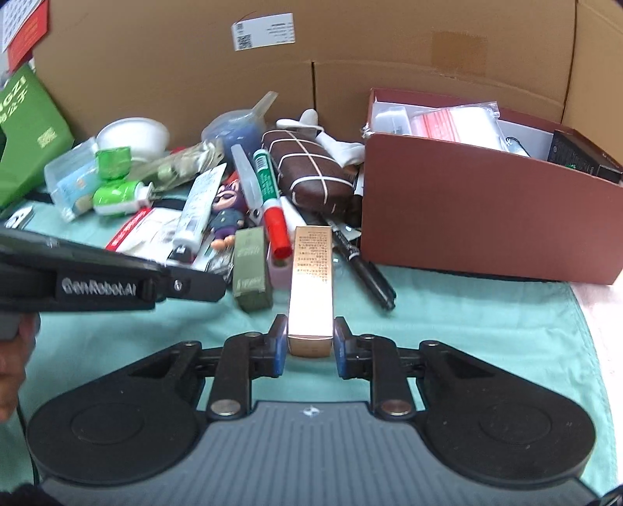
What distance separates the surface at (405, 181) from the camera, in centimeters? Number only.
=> 17.6
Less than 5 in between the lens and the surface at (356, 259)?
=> No
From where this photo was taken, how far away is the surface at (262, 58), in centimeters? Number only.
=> 29.8
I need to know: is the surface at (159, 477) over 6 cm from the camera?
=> No
